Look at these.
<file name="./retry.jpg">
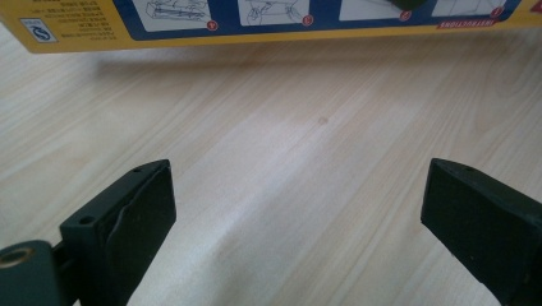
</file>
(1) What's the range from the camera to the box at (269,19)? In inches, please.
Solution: approx. 6.4 inches
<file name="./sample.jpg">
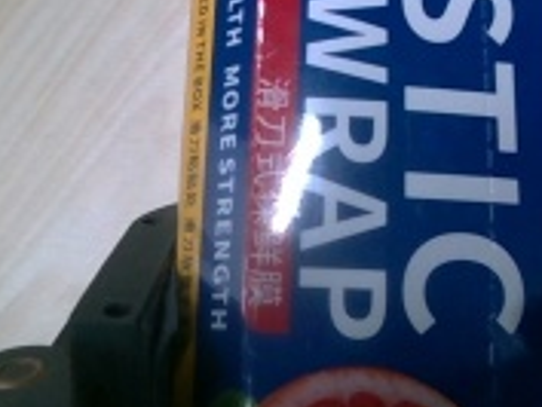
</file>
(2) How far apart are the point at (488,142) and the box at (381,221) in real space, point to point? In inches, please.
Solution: approx. 0.7 inches
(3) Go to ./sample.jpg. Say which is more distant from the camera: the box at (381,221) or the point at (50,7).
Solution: the point at (50,7)
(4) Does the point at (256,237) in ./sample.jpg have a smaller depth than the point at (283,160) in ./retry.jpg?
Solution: yes
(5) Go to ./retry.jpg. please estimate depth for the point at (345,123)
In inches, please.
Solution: approx. 7.1 inches
